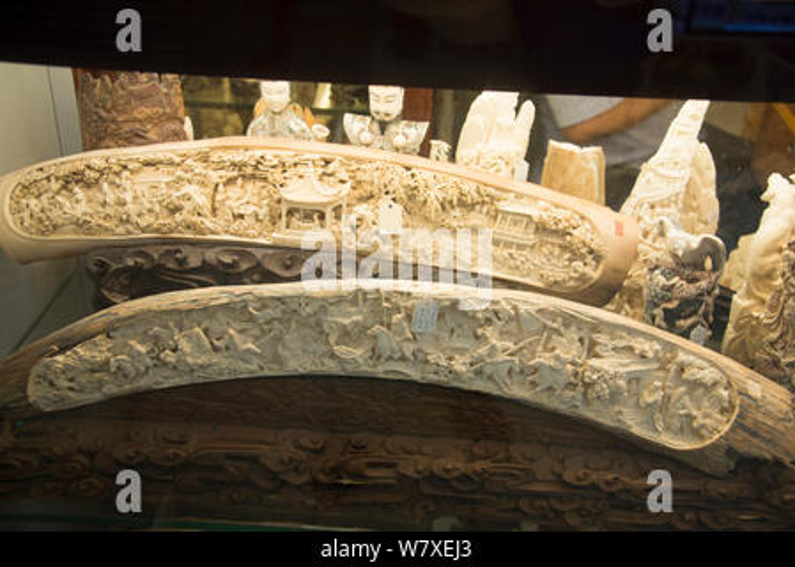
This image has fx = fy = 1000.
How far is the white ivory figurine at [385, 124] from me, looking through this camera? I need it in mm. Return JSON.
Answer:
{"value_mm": 1045}
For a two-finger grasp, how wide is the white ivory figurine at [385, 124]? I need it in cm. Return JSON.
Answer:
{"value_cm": 8.5}
